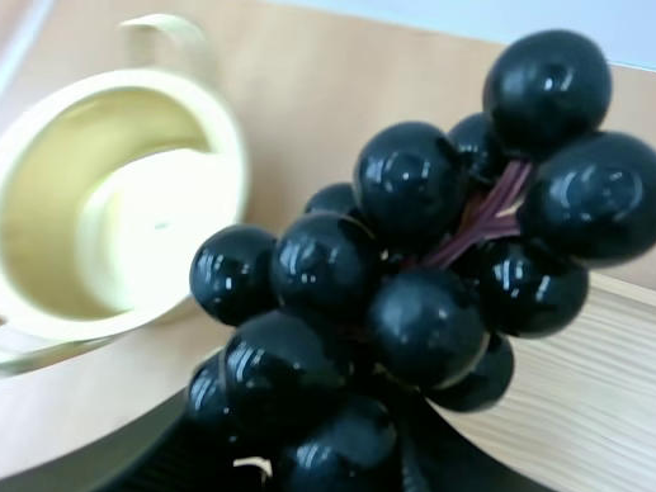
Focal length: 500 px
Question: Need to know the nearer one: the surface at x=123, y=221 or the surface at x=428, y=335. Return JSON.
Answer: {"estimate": "surface at x=428, y=335"}

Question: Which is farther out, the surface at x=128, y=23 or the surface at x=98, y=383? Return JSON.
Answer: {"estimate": "surface at x=128, y=23"}

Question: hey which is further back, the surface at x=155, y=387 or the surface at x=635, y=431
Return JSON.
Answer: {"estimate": "surface at x=155, y=387"}

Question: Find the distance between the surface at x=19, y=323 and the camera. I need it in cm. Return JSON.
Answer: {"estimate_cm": 27.6}

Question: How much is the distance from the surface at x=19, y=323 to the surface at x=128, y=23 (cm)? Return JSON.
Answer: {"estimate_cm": 26.4}

